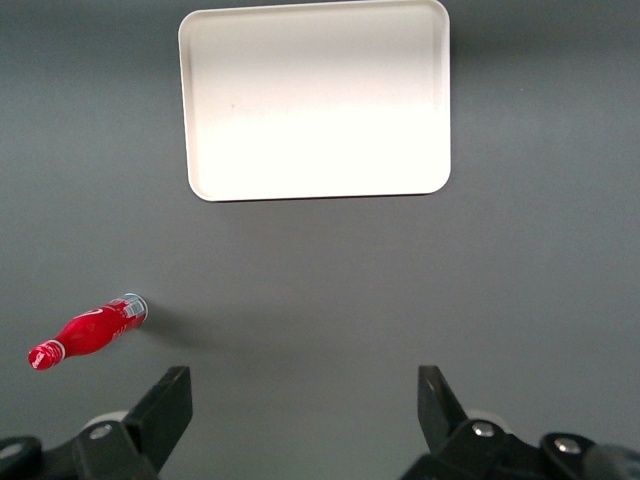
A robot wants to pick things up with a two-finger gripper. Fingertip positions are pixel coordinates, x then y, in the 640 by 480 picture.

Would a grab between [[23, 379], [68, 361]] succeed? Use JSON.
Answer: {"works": false, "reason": "finger_hits_object"}

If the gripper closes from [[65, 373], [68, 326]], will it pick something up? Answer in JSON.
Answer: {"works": true}

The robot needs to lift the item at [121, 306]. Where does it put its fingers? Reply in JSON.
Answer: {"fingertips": [[28, 341], [85, 365]]}

